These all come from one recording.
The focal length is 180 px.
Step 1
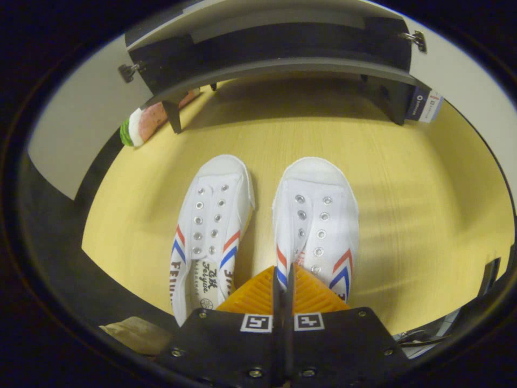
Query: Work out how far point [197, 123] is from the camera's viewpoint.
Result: Looks like 0.350 meters.
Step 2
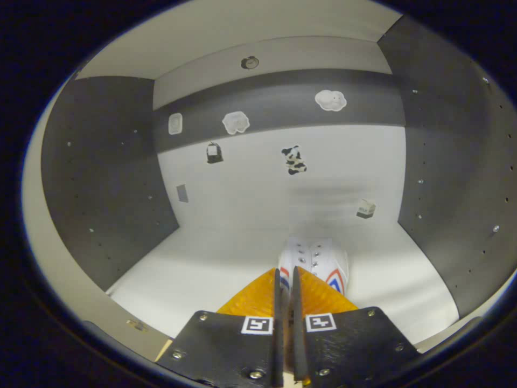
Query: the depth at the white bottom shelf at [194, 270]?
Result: 0.232 meters.
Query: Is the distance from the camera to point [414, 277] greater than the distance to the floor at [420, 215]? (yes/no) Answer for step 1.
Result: no
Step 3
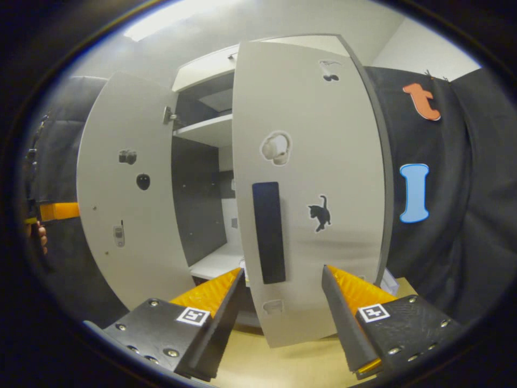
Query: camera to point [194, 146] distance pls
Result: That's 0.530 meters.
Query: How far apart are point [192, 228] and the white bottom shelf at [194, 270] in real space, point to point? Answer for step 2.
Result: ~0.158 meters
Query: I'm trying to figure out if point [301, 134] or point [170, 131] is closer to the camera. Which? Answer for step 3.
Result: Point [301, 134] is in front.
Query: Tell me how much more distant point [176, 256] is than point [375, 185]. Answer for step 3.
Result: Depth difference is 0.170 meters.
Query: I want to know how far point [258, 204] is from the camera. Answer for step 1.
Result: The depth is 0.205 meters.
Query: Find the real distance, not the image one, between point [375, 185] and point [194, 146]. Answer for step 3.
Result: roughly 0.527 meters
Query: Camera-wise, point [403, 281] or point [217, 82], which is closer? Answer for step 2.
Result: Should be point [403, 281].
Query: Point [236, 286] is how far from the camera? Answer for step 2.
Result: It's roughly 0.192 meters from the lens.
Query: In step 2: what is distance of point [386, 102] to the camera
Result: Estimated at 0.188 meters.
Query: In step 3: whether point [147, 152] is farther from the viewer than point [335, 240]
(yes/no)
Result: yes
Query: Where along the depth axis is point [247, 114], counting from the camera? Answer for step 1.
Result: The depth is 0.319 meters.
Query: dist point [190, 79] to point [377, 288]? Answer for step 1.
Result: That's roughly 0.428 meters.
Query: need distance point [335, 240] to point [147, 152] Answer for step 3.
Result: Just about 0.446 meters.
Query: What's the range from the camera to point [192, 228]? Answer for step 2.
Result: 0.376 meters or so.
